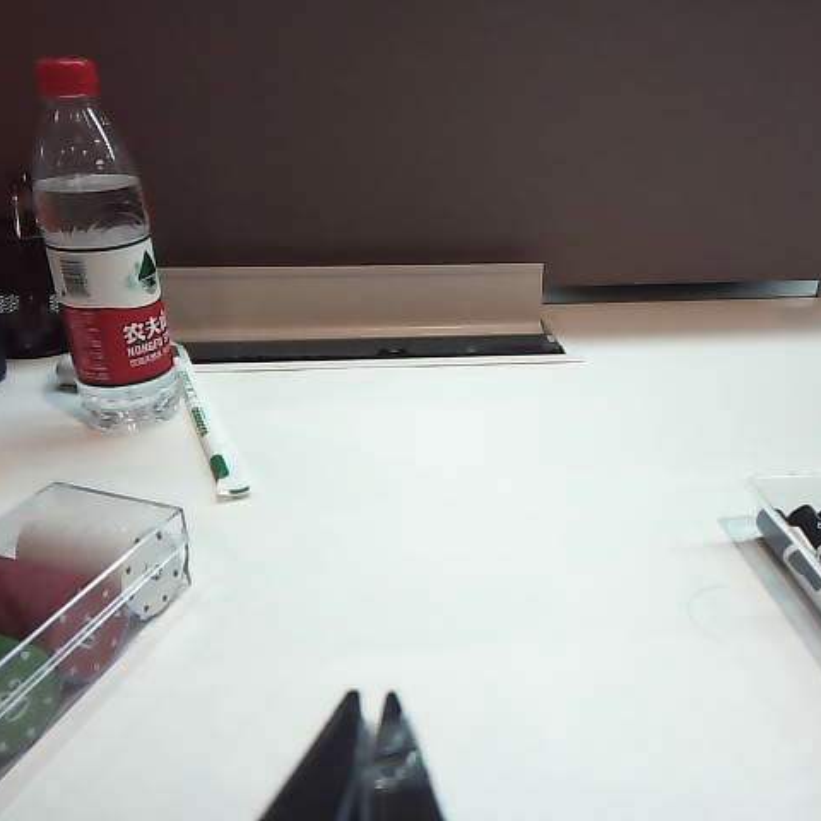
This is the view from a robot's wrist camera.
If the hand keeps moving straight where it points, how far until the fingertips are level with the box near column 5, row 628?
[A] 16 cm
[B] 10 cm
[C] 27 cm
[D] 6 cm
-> A
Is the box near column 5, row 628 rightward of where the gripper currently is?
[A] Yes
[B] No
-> B
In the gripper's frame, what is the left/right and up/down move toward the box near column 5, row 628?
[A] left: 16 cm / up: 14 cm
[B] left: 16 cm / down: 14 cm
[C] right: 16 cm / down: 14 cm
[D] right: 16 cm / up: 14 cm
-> B
